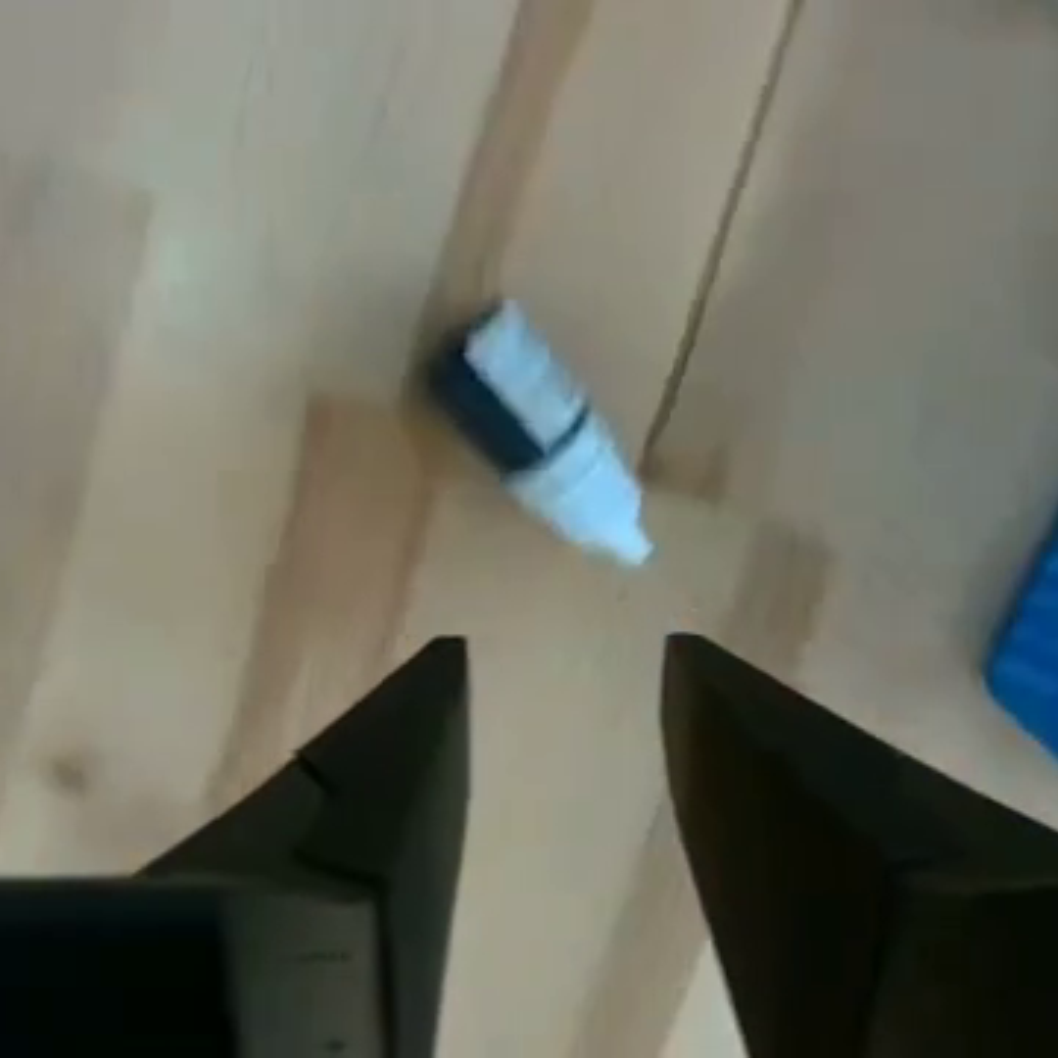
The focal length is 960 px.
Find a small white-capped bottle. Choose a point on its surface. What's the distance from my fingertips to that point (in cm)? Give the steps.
Where the fingertips would meet: at (587, 690), depth ≈ 10.9 cm
Small white-capped bottle: at (504, 386), depth ≈ 14.1 cm
Forward = object depth - fingertip depth = 14.1 - 10.9 = 3.2 cm
Right of the fingertips ≈ -0.9 cm
Down from the fingertips ≈ -3.9 cm
Distance = √(forward² + right² + down²) = √(3.2² + (-0.9)² + (-3.9)²) = 5.1 cm
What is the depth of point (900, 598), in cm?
18.1
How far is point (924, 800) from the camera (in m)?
0.066
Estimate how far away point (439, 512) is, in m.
0.161
